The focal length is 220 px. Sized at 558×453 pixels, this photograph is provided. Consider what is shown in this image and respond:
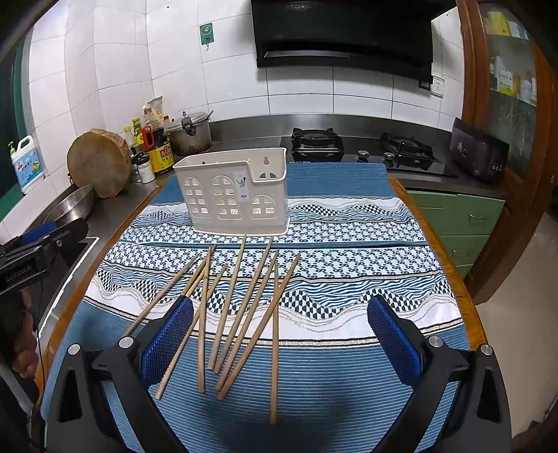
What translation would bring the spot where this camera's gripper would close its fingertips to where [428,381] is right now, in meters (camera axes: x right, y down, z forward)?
(0.048, 0.011, -0.084)

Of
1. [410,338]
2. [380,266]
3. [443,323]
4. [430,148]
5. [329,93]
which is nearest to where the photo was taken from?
[410,338]

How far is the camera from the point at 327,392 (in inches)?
7.33

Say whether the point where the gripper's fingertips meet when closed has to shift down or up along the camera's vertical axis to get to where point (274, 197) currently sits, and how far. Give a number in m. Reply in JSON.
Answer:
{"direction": "up", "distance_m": 0.100}

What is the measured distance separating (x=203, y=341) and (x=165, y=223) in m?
0.303

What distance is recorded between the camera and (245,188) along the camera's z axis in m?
0.332

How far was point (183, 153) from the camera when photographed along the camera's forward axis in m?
0.917

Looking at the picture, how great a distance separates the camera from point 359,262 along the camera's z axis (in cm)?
32.3

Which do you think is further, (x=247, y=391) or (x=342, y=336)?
(x=342, y=336)

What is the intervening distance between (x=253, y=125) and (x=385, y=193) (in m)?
0.809

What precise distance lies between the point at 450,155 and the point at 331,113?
2.251 ft

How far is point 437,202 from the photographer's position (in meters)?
0.636

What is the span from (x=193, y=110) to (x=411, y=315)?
1.268 metres

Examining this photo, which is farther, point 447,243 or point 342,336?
point 447,243

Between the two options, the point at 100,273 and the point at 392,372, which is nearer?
the point at 392,372

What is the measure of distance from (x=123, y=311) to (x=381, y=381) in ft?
1.279

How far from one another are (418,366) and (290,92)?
114.4 centimetres

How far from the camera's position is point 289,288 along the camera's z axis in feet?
0.989

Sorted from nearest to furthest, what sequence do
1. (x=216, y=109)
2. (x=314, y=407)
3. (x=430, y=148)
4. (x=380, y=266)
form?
(x=314, y=407)
(x=380, y=266)
(x=430, y=148)
(x=216, y=109)

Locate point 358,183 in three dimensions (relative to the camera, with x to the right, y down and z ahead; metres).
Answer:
(0.205, -0.137, 0.512)

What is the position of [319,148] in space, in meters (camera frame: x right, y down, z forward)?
(0.165, -0.352, 0.788)

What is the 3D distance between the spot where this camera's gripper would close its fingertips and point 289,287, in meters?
0.179

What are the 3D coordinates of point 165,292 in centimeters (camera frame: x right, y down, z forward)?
(-18.3, 9.0, 30.5)

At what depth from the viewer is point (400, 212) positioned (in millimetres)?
409

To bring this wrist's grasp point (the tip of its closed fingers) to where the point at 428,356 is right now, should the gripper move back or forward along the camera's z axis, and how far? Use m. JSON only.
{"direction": "back", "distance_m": 0.072}

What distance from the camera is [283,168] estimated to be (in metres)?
0.353

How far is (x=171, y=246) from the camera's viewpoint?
390 millimetres
